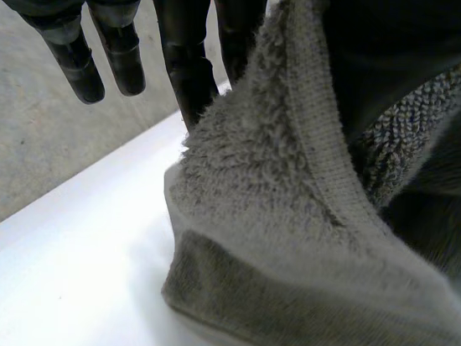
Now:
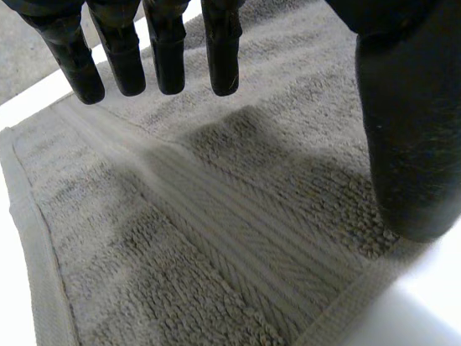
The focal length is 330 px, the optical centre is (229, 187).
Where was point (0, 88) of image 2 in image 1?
[33, 187]
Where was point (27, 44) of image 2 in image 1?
[61, 146]
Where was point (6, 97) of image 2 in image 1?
[37, 195]
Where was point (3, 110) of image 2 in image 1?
[34, 210]
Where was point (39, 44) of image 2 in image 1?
[73, 145]
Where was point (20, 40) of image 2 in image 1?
[56, 143]
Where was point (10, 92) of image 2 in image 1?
[41, 190]
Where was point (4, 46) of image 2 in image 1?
[41, 149]
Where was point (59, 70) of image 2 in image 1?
[89, 167]
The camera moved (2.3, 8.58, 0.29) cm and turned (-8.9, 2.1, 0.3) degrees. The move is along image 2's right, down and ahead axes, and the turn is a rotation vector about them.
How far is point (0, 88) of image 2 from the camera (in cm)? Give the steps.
Match in image 1: (33, 187)
Lens distortion: small
Corrected for the turn = (33, 187) rotated by (8.9, -2.1, -0.3) degrees = (14, 136)
Disparity in y = 136 − 88 = 48 px
Pixels from centre = 136 − 187 = -51 px
Depth = (focal length × move down − pixels from centre × move ahead) ÷ disparity = (330 × 8.58 − (-51) × 0.29) ÷ 48 = (2831.4 − (-14.79)) ÷ 48 = 2846.19 ÷ 48 = 59.3 cm
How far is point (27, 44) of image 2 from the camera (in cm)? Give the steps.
Match in image 1: (61, 146)
Lens distortion: small
Corrected for the turn = (61, 146) rotated by (8.9, -2.1, -0.3) degrees = (39, 92)
Disparity in y = 92 − 44 = 48 px
Pixels from centre = 92 − 187 = -95 px
Depth = (focal length × move down − pixels from centre × move ahead) ÷ disparity = (330 × 8.58 − (-95) × 0.29) ÷ 48 = (2831.4 − (-27.55)) ÷ 48 = 2858.95 ÷ 48 = 59.6 cm
